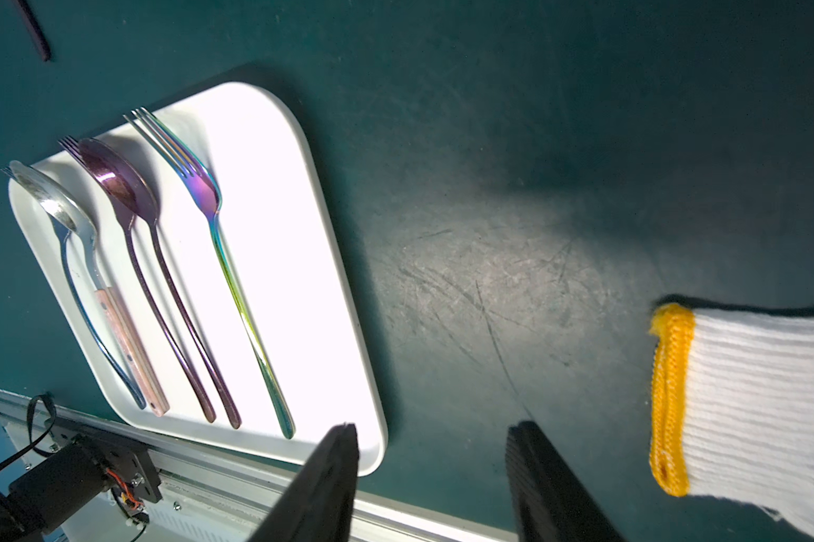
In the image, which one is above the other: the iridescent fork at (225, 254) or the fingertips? the iridescent fork at (225, 254)
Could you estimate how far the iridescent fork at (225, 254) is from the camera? around 0.223 m
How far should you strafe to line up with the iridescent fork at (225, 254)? left by 0.130 m
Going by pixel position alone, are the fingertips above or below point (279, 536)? above
